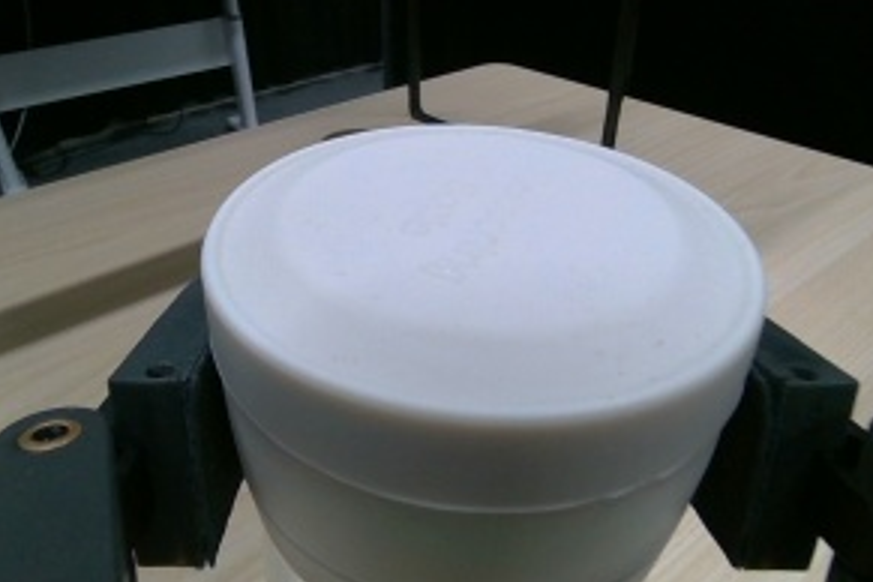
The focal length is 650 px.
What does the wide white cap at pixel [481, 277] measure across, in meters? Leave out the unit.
0.054
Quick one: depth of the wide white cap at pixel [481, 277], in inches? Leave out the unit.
2.7
